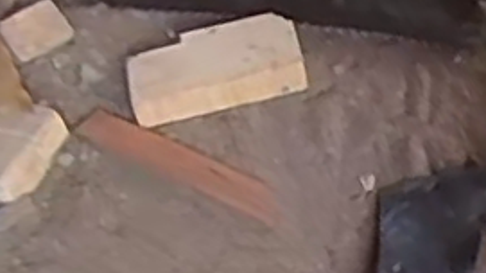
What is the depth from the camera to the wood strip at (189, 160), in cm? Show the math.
Edges: (80, 121), (278, 213)
True size across the line of sight ≈ 12.8 cm
Apparent size = √((278 - 80)² + (213 - 121)²) = 218 px
Focal length ≈ 1000 px
Depth = focal length × true size / apparent size = 1000 × 12.8 / 218 = 58.7 cm
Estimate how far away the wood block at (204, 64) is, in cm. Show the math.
Edges: (128, 91), (301, 47)
True size across the line of sight ≈ 11.1 cm
Apparent size = √((301 - 128)² + (91 - 47)²) = 179 px
Depth = focal length × true size / apparent size = 1000 × 11.1 / 179 = 62.0 cm
